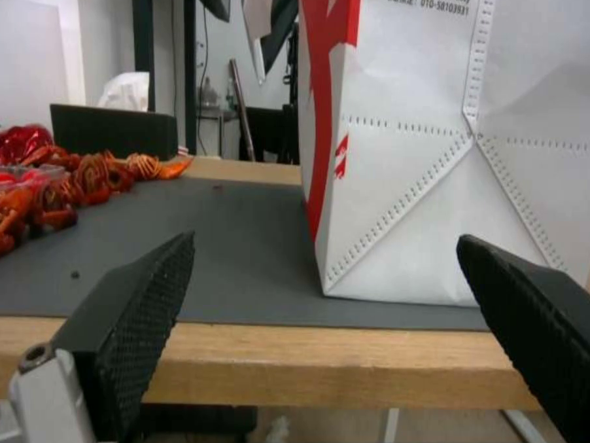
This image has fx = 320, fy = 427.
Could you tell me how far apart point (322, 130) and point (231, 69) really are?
roughly 2557 millimeters
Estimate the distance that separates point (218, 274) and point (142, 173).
roughly 335 millimeters
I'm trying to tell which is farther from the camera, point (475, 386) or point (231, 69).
point (231, 69)
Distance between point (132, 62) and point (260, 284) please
roughly 937 millimeters
